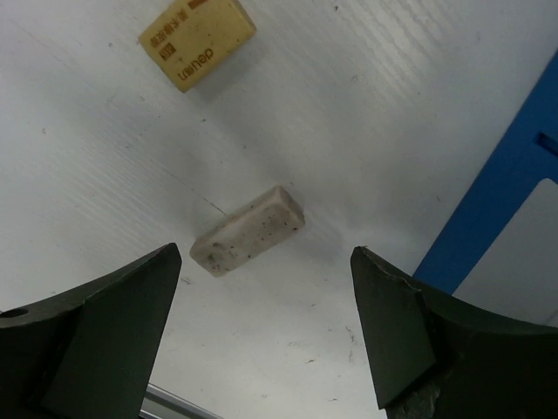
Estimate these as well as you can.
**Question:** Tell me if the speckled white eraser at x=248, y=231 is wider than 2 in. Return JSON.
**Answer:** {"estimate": false}

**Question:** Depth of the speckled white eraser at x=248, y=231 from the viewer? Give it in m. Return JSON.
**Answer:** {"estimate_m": 0.154}

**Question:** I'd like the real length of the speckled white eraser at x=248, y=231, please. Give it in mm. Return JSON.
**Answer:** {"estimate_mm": 56}

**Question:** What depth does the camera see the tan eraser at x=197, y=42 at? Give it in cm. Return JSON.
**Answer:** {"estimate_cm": 10.8}

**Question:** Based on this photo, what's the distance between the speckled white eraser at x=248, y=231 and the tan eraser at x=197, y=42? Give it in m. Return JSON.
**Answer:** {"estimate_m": 0.079}

